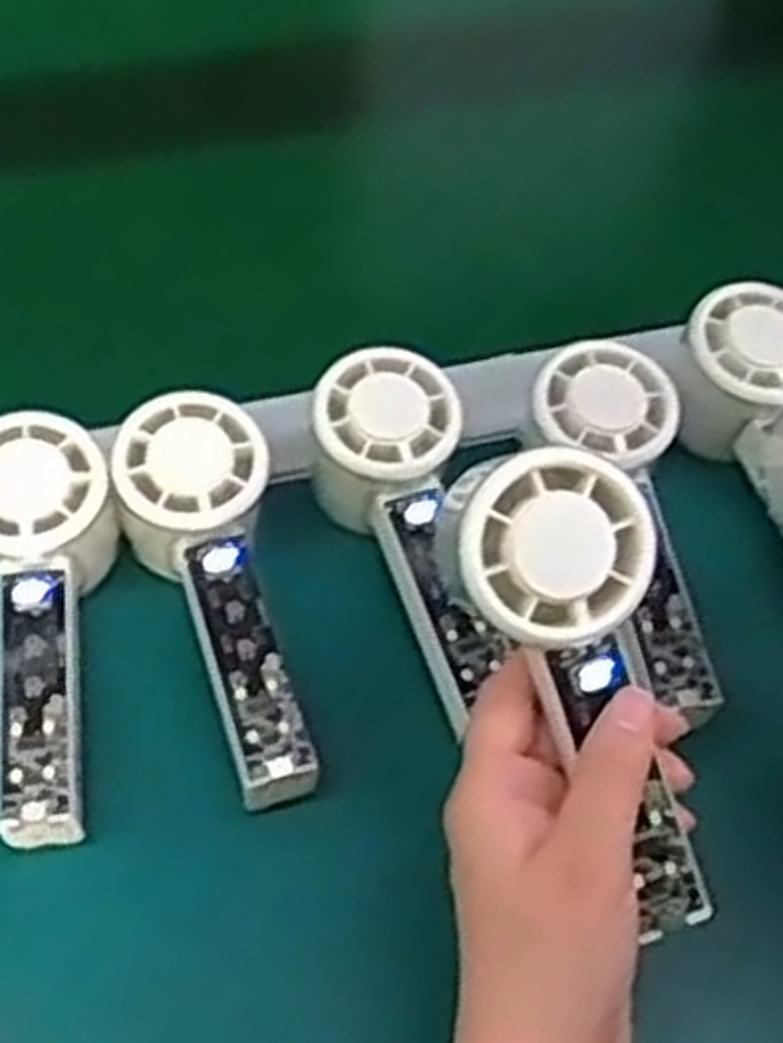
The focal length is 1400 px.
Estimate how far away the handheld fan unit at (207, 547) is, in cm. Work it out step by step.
Opposite edges: (180, 390), (249, 810)
True size ≈ 16.1 cm
Size in pixels = √((249 − 180)² + (810 − 390)²) = 426 px
Depth = focal length × true size / size in pixels = 1400 × 16.1 / 426 = 52.9 cm
